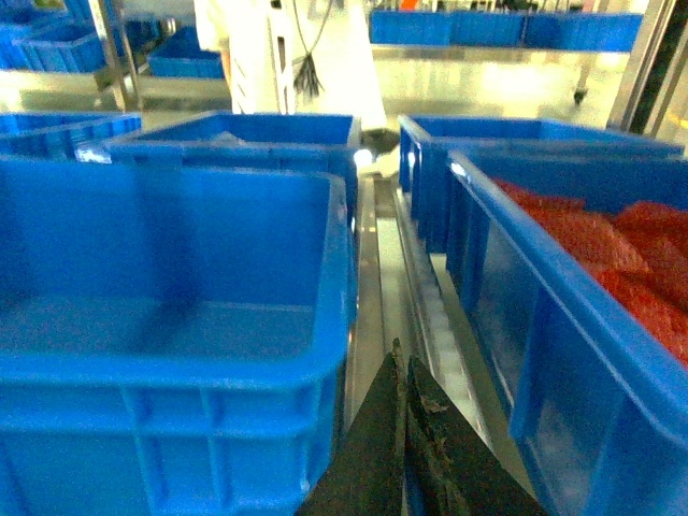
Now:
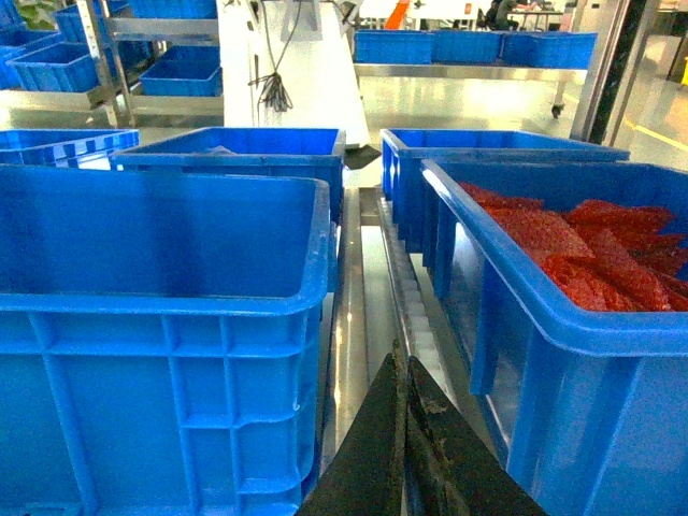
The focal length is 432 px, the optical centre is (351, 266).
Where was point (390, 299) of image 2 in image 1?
[408, 303]
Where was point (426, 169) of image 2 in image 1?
[454, 162]
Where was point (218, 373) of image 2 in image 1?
[202, 451]
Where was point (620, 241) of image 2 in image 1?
[681, 251]
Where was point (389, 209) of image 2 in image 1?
[407, 202]
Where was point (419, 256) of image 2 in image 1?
[442, 258]
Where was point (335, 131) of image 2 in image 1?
[350, 119]
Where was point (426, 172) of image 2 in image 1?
[454, 166]
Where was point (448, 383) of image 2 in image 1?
[481, 419]
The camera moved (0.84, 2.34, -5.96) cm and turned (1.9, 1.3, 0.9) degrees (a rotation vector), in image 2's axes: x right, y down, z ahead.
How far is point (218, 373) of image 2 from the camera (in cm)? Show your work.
In image 1: (202, 451)
Lens distortion: small
With the camera's turn undone = (202, 451) rotated by (-1.9, -1.3, -0.9) degrees = (192, 472)
Shift in y = 472 - 373 = 99 px
Pixels from centre = 472 - 266 = 206 px
Depth = (focal length * move down - pixels from centre * move ahead) / shift = (432 * 2.34 - 206 * (-5.96)) / 99 = (1010.88 - (-1227.76)) / 99 = 2238.64 / 99 = 22.6 cm
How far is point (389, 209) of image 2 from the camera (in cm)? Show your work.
In image 1: (407, 202)
Lens distortion: small
With the camera's turn undone = (407, 202) rotated by (-1.9, -1.3, -0.9) degrees = (396, 216)
Shift in x = 396 - 389 = 7 px, too small to triangulate
Depth by eye ≈ 92.8 cm
